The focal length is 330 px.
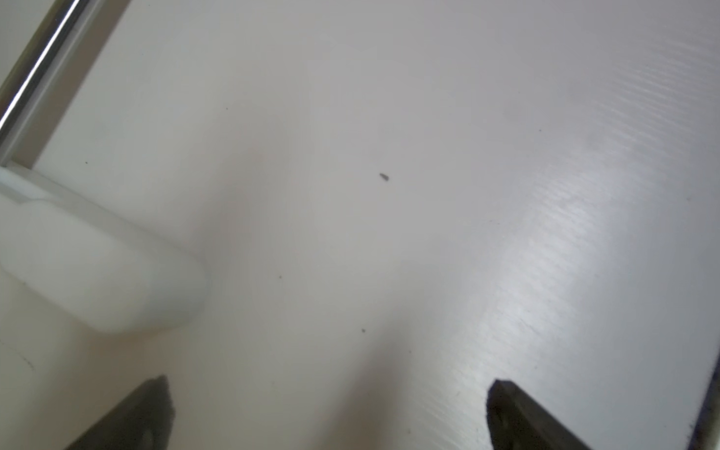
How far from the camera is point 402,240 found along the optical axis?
160 mm

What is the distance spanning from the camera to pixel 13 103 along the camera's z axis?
0.143 metres

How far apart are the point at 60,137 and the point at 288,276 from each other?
6.20 inches

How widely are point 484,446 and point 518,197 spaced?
10.3 centimetres

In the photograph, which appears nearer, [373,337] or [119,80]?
[373,337]

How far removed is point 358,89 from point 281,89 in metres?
0.042

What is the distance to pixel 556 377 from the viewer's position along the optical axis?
149 millimetres

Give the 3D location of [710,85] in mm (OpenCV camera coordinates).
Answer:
(165, -63, 170)

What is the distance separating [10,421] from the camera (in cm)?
14.8

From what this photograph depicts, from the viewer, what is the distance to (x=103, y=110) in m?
0.176

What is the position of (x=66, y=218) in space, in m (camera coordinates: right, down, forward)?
(-0.118, -0.002, 0.121)

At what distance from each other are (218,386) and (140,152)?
0.124 meters

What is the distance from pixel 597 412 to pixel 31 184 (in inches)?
10.35

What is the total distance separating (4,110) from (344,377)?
0.663 feet

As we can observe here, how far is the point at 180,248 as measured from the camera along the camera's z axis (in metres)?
0.159

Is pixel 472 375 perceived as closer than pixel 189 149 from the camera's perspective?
Yes

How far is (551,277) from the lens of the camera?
156 millimetres

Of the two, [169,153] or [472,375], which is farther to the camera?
[169,153]

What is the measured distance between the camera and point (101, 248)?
118 millimetres

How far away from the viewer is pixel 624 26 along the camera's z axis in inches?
6.92

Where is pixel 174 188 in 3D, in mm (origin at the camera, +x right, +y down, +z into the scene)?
(-100, -18, 166)
